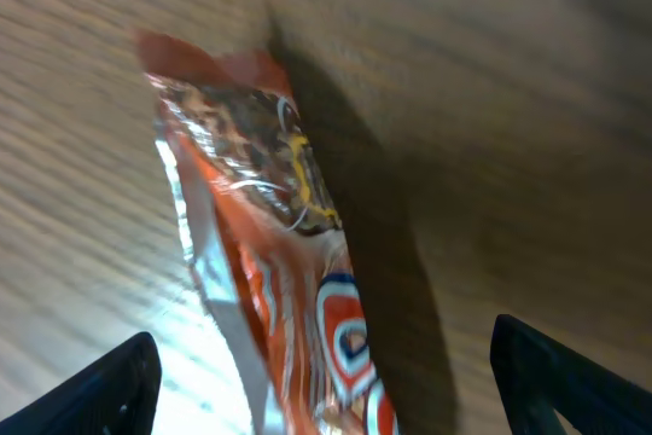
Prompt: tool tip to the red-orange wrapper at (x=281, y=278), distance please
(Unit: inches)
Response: 0.9

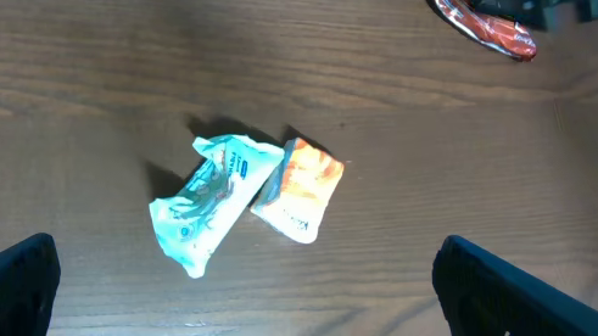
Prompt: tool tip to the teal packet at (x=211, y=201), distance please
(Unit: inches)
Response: 8.2

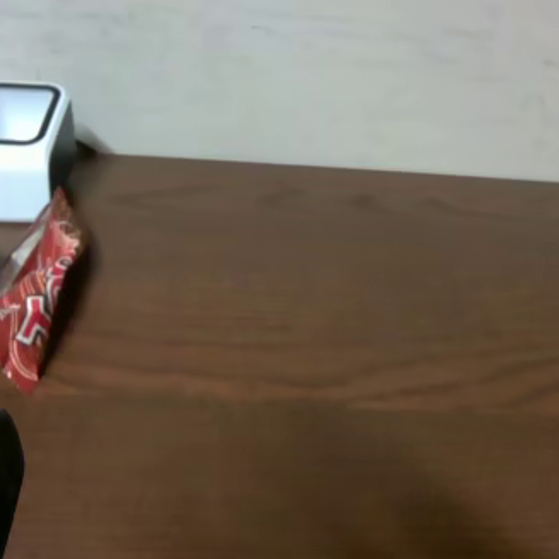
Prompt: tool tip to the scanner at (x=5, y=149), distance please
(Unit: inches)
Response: 17.1

